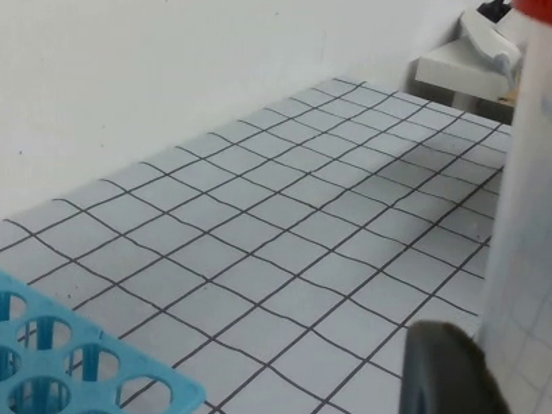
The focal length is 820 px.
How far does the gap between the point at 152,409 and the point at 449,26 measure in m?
1.007

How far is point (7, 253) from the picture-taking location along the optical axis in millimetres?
543

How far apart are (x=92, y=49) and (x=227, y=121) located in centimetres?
23.1

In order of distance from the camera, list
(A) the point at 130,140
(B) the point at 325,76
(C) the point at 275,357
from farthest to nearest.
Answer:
(B) the point at 325,76, (A) the point at 130,140, (C) the point at 275,357

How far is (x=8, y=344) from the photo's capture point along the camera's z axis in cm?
38.0

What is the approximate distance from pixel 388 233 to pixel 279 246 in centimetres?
9.7

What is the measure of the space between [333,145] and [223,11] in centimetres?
17.1

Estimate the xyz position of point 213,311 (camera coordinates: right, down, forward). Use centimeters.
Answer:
(-4.0, 6.6, 51.8)

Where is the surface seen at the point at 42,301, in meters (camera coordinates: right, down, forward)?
(-0.118, 0.048, 0.415)

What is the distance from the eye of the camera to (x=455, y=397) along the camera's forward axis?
91mm

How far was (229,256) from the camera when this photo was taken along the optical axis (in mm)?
582

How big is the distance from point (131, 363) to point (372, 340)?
18.3 centimetres

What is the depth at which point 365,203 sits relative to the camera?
2.268 feet

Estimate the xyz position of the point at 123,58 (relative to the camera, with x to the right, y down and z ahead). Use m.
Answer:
(-0.118, -0.115, 0.630)

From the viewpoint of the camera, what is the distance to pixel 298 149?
2.554 ft

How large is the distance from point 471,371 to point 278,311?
1.425 feet

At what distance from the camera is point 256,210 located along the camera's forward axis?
0.653 metres

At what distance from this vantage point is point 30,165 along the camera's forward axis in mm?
586

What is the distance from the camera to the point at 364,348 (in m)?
0.506

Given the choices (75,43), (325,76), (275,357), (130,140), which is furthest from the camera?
(325,76)

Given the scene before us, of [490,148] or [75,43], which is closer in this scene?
[75,43]

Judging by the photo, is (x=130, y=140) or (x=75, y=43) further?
(x=130, y=140)

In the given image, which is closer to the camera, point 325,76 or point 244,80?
point 244,80
